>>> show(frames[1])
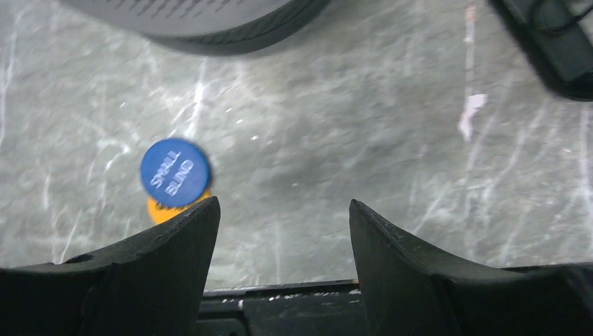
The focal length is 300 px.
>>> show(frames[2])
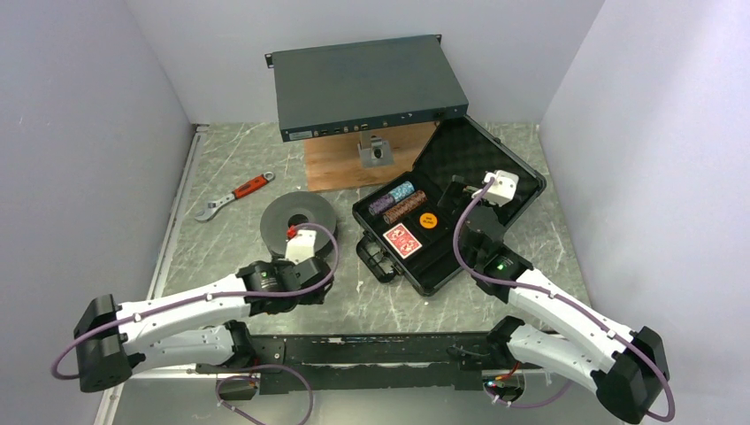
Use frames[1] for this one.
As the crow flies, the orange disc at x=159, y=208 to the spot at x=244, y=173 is 0.07 m.
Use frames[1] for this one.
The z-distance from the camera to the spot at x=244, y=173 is 0.22 m.
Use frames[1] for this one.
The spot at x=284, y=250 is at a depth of 0.23 m.
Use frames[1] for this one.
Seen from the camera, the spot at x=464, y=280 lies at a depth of 0.05 m.
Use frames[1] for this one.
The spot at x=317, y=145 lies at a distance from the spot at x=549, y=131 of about 0.16 m.
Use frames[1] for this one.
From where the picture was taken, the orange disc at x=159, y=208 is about 0.22 m away.
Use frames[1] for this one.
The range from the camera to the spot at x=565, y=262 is 0.23 m.
